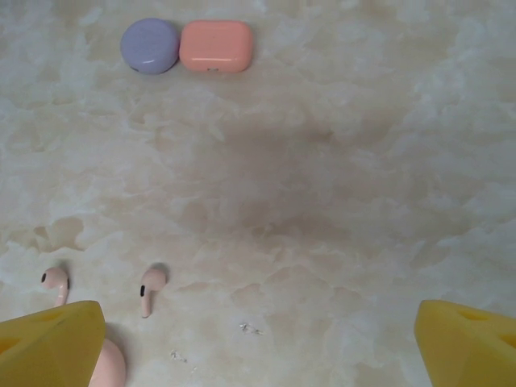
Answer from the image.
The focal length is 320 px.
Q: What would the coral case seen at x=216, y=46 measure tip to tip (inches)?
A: 2.4 in
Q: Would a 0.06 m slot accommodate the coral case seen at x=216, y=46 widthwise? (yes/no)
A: yes
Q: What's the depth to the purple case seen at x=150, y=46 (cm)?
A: 25.7 cm
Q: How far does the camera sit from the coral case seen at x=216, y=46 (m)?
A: 0.252 m
